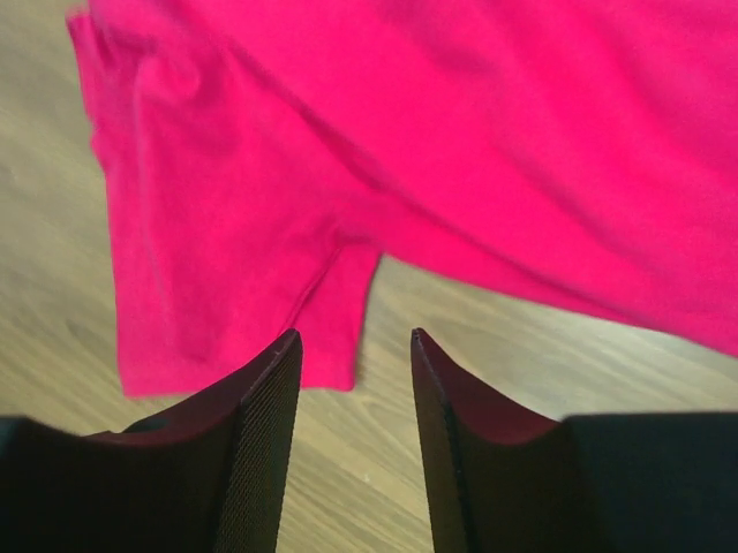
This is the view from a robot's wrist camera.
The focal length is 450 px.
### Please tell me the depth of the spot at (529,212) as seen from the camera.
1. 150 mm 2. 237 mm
2. 237 mm

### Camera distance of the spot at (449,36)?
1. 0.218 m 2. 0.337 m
1. 0.218 m

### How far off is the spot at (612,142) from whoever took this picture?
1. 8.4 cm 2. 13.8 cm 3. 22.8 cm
3. 22.8 cm

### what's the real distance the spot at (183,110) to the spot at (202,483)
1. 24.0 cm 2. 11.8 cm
1. 24.0 cm

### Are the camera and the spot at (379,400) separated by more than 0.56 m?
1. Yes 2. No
2. No

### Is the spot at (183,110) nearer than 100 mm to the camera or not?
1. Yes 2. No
2. No

